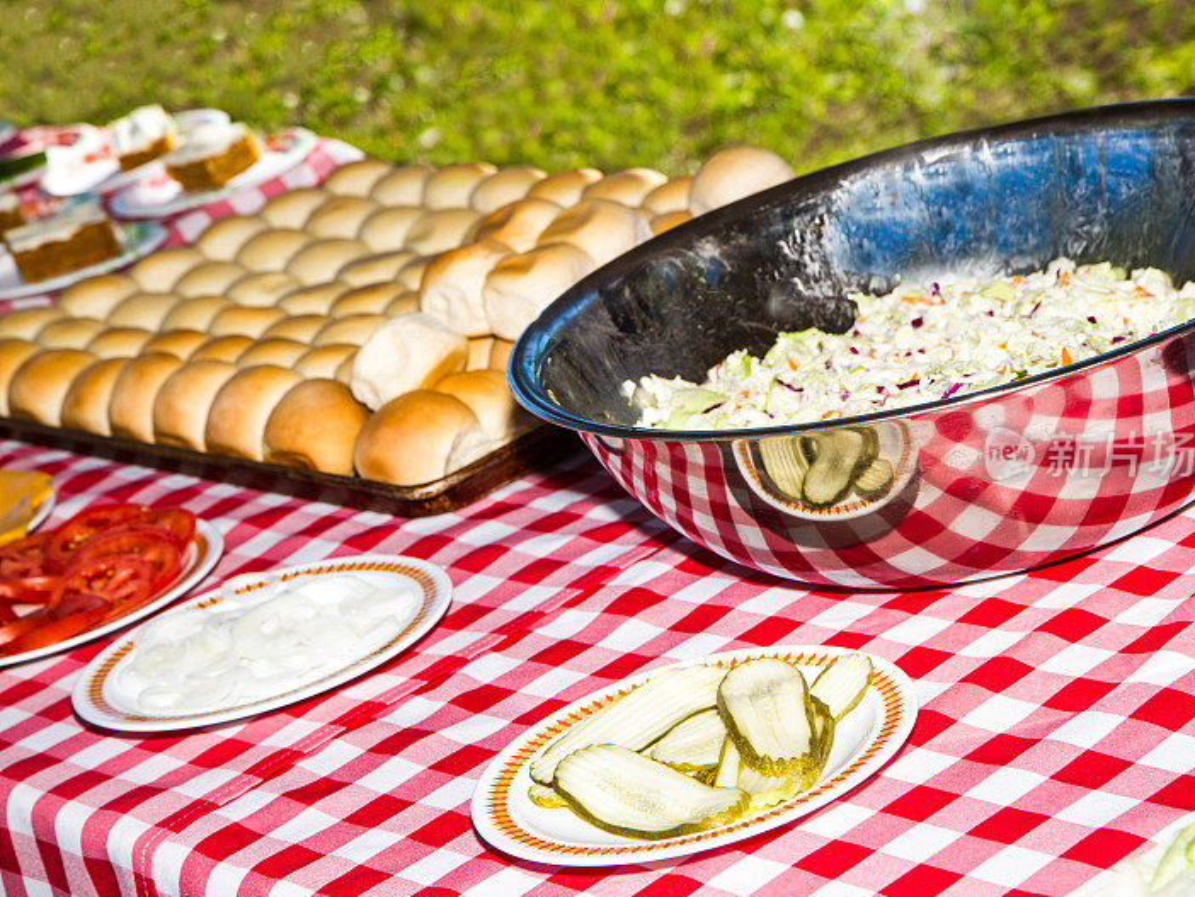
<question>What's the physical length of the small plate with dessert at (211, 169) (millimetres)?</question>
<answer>179</answer>
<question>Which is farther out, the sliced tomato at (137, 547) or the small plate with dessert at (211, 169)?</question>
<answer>small plate with dessert</answer>
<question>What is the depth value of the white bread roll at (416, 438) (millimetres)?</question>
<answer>1176</answer>
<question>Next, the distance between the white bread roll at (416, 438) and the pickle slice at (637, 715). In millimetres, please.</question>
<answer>342</answer>
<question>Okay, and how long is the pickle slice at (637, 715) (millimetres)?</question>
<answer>89</answer>
